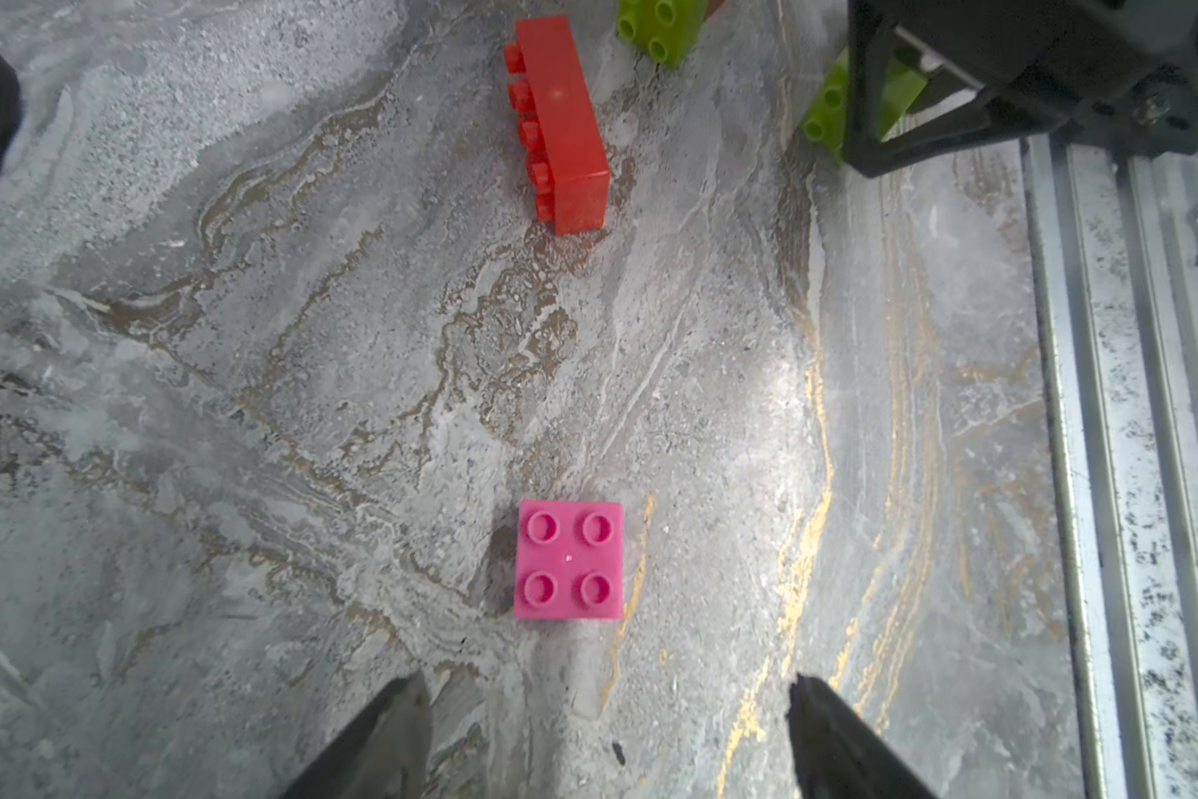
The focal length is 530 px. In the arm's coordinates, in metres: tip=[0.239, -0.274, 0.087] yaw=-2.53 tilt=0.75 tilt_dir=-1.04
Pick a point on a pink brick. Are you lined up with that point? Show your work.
Pink brick: pixel (571, 562)
Going straight down, the gripper lands at: (590, 652)
Error right in the picture ≈ -0.007 m
Error up in the picture ≈ 0.025 m
Picture right, in the arm's axes = (cos(yaw), sin(yaw)) = (cos(-2.53), sin(-2.53)) = (-0.819, -0.574)
Picture up, in the arm's axes = (-sin(yaw), cos(yaw)) = (0.574, -0.819)
Move = error right × picture right + error up × picture up = -0.007 × (-0.819, -0.574) + 0.025 × (0.574, -0.819) = (0.020, -0.016) m
Target = tip + move = (0.239, -0.274) + (0.020, -0.016) = (0.259, -0.290) m
Length of the move = √(0.020² + (-0.016)²) = 0.026 m
Lined up (within 0.02 m)? 0.026 ≥ 0.02, so no
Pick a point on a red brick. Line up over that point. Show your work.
Red brick: pixel (563, 114)
Going straight down, the gripper lands at: (590, 652)
Error right in the picture ≈ -0.012 m
Error up in the picture ≈ 0.157 m
Picture right, in the arm's axes = (cos(yaw), sin(yaw)) = (cos(-2.53), sin(-2.53)) = (-0.819, -0.574)
Picture up, in the arm's axes = (-sin(yaw), cos(yaw)) = (0.574, -0.819)
Move = error right × picture right + error up × picture up = -0.012 × (-0.819, -0.574) + 0.157 × (0.574, -0.819) = (0.100, -0.122) m
Target = tip + move = (0.239, -0.274) + (0.100, -0.122) = (0.339, -0.396) m
Length of the move = √(0.100² + (-0.122)²) = 0.158 m
Lined up to begin with (within 0.02 m)? 0.158 ≥ 0.02, so no
